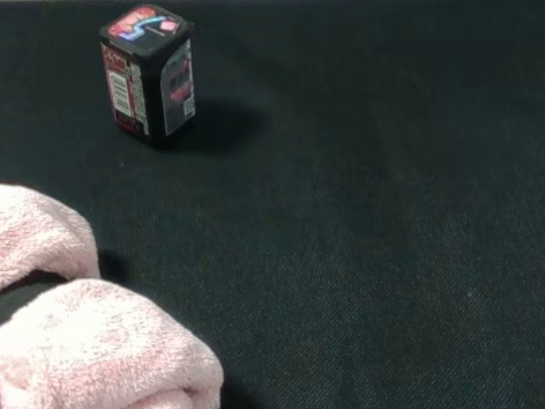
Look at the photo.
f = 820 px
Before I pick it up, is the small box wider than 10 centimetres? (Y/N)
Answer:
N
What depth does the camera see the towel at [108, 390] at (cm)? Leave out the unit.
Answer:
32.8
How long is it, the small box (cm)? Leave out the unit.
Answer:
8.7
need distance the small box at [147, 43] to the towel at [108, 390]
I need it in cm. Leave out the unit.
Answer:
23.1
